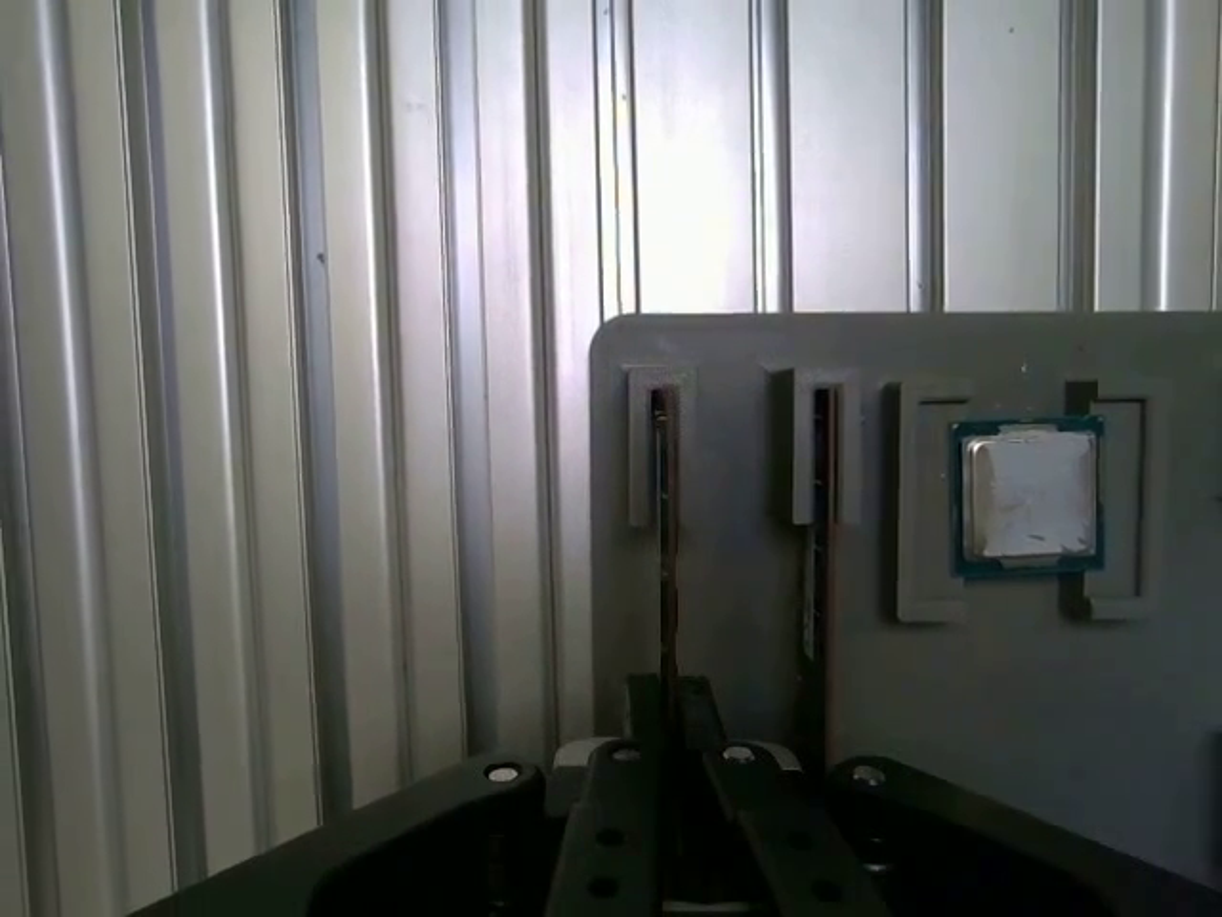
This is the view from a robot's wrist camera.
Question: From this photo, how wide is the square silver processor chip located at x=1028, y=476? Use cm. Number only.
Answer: 3.2

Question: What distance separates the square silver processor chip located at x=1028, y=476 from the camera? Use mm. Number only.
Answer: 177

